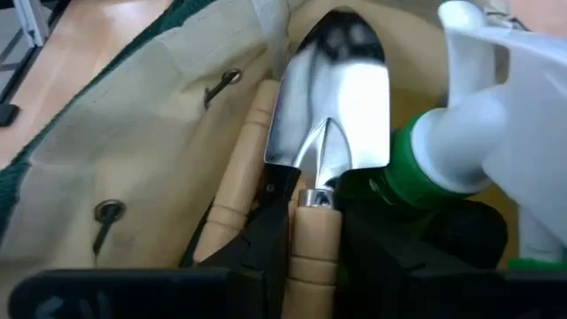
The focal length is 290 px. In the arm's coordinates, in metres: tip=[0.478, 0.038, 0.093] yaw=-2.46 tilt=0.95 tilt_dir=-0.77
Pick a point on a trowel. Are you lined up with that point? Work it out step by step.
Trowel: at (330, 137)
Where the gripper would land, going straight down: (312, 211)
Error right in the picture ~ 0.009 m
Error up in the picture ~ 0.019 m
Picture right, in the arm's axes = (cos(yaw), sin(yaw)) = (cos(-2.46), sin(-2.46)) = (-0.777, -0.630)
Picture up, in the arm's axes = (-sin(yaw), cos(yaw)) = (0.630, -0.777)
Move = error right * picture right + error up * picture up = 0.009 * (-0.777, -0.630) + 0.019 * (0.630, -0.777) = (0.005, -0.020) m
Target = tip + move = (0.478, 0.038) + (0.005, -0.020) = (0.483, 0.018) m
Length of the move = sqrt(0.005**2 + (-0.020)**2) = 0.021 m
Lined up (within 0.02 m)? 0.021 >= 0.02, so no
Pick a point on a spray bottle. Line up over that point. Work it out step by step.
Spray bottle: at (461, 133)
Where the gripper would land, going straight down: (312, 211)
Error right in the picture ~ 0.047 m
Error up in the picture ~ 0.009 m
Picture right, in the arm's axes = (cos(yaw), sin(yaw)) = (cos(-2.46), sin(-2.46)) = (-0.777, -0.630)
Picture up, in the arm's axes = (-sin(yaw), cos(yaw)) = (0.630, -0.777)
Move = error right * picture right + error up * picture up = 0.047 * (-0.777, -0.630) + 0.009 * (0.630, -0.777) = (-0.031, -0.037) m
Target = tip + move = (0.478, 0.038) + (-0.031, -0.037) = (0.447, 0.001) m
Length of the move = sqrt((-0.031)**2 + (-0.037)**2) = 0.048 m
Already lined up (within 0.02 m)? 0.048 >= 0.02, so no
